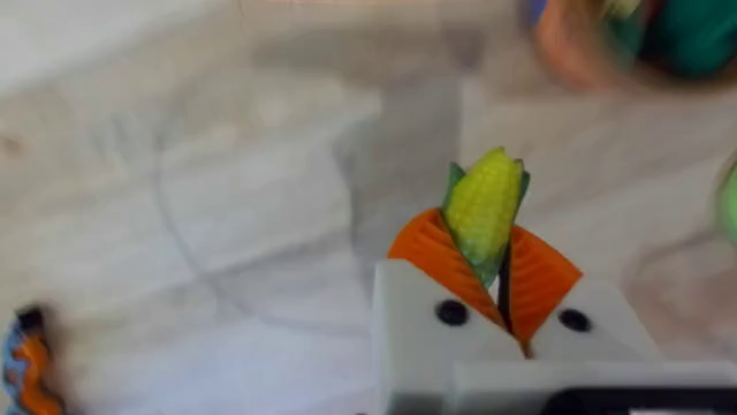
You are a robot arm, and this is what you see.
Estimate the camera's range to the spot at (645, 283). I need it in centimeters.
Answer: about 34.9 cm
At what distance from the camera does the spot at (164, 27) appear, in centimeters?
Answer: about 31.1 cm
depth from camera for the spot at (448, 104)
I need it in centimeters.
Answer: about 32.2 cm
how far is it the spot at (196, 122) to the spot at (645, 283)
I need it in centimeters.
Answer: about 38.8 cm
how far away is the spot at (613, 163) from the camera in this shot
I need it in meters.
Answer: about 0.329 m
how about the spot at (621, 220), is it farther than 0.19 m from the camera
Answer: yes
